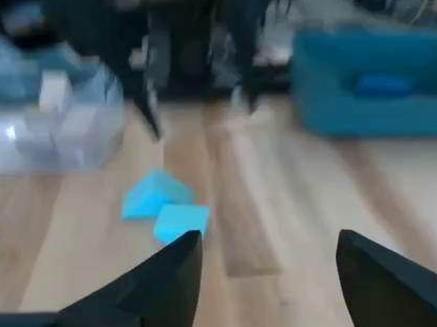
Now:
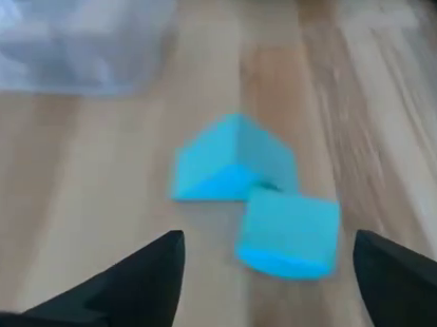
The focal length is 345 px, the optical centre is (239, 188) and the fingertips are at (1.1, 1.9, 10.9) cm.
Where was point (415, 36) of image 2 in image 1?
[271, 127]
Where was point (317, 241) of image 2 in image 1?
[198, 227]
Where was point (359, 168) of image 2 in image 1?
[230, 200]
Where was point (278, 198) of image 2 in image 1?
[176, 207]
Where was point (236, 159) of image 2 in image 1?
[155, 192]
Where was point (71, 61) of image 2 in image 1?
[60, 151]
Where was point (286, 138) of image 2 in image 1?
[189, 184]
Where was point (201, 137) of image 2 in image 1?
[137, 186]
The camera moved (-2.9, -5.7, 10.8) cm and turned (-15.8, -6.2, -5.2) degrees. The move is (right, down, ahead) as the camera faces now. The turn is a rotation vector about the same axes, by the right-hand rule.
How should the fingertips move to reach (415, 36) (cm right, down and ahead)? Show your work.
In image 1: (271, 127)
Lens distortion: small
Without the rotation = (271, 127) rotated by (15.8, 6.2, 5.2) degrees = (325, 24)
Disparity in x = 325 - 415 = -90 px
Pixels from centre = 325 - 239 = 86 px
Depth = (focal length * move right - pixels from centre * move ahead) / disparity = (345 * (-2.9) - 86 * 10.8) / (-90) = (-1000.5 - 928.8) / (-90) = -1929.3 / (-90) = 21.4 cm
Right of the camera: about 11.0 cm
Down from the camera: about -9.6 cm
From the fingertips = (right, down, depth) - fingertips = (11.0, -9.6, 21.4) - (1.1, 1.9, 10.9) = (9.9, -11.5, 10.5) cm
Between the fingers? no
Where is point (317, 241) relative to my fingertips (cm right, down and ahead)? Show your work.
In image 1: (198, 227)
Lens distortion: small
Without the rotation = (198, 227) rotated by (15.8, 6.2, 5.2) degrees = (237, 129)
Disparity in y = 129 - 241 = -112 px
Pixels from centre = 129 - 188 = -59 px
Depth = (focal length * move down - pixels from centre * move ahead) / disparity = (345 * (-5.7) - (-59) * 10.8) / (-112) = (-1966.5 - (-637.2)) / (-112) = -1329.3 / (-112) = 11.9 cm
Right of the camera = (x - centre x) * depth / focal length = (317 - 239) * 11.9 / 345 = 2.7 cm
Down from the camera = (y - centre y) * depth / focal length = (241 - 188) * 11.9 / 345 = 1.8 cm
From the fingertips = (right, down, depth) - fingertips = (2.7, 1.8, 11.9) - (1.1, 1.9, 10.9) = (1.6, -0.1, 1.0) cm
Between the fingers? maybe
